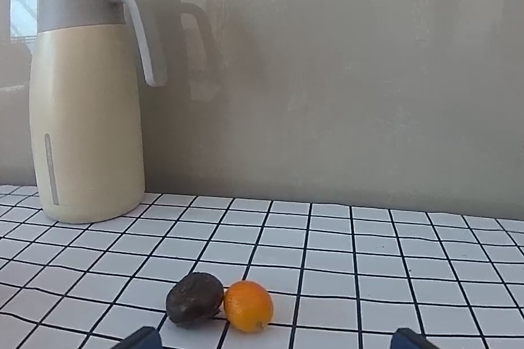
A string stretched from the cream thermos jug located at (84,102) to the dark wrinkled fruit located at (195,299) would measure 26 cm.
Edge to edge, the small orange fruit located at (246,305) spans 4 cm.
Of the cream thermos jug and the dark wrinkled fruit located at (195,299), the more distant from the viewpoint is the cream thermos jug.
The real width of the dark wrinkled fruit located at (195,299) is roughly 4 cm.
